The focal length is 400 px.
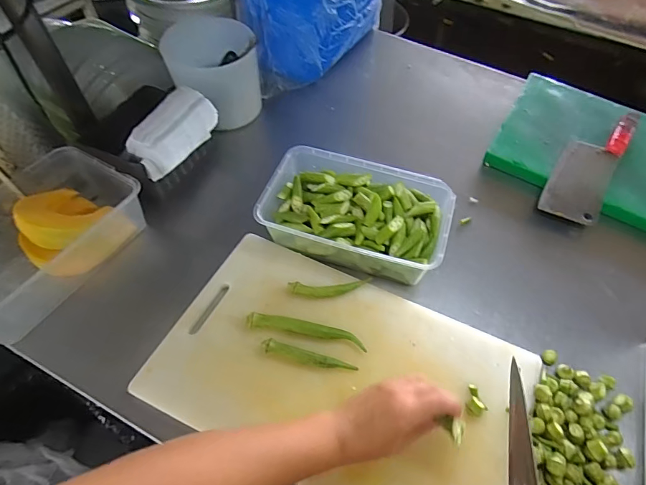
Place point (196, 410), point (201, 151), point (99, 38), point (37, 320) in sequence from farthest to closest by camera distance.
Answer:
1. point (99, 38)
2. point (201, 151)
3. point (37, 320)
4. point (196, 410)

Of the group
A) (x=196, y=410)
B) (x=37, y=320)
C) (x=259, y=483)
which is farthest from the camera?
(x=37, y=320)

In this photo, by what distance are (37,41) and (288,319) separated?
0.53 meters

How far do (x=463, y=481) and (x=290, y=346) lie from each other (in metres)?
0.24

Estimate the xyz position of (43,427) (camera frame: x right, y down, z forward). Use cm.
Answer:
(-54.0, 36.0, 85.0)

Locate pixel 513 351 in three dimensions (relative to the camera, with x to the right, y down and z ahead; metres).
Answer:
(0.243, 0.139, 0.493)

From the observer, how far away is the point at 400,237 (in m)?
0.55

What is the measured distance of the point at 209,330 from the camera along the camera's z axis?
1.704ft

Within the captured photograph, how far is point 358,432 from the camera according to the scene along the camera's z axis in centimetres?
38.3

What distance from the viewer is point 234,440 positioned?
13.97 inches

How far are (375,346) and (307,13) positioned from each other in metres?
0.58

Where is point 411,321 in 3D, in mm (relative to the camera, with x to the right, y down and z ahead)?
(117, 103, 522)

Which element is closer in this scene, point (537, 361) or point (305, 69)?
point (537, 361)

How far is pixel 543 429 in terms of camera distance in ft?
1.41

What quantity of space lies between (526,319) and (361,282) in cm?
23.7

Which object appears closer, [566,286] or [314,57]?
[566,286]

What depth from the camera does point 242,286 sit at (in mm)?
550

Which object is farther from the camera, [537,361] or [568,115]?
[568,115]

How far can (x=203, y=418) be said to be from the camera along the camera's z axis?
18.30 inches

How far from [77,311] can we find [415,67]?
0.78 m

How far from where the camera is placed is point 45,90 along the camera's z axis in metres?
0.75

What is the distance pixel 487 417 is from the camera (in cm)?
44.4

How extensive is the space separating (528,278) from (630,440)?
23.3 cm
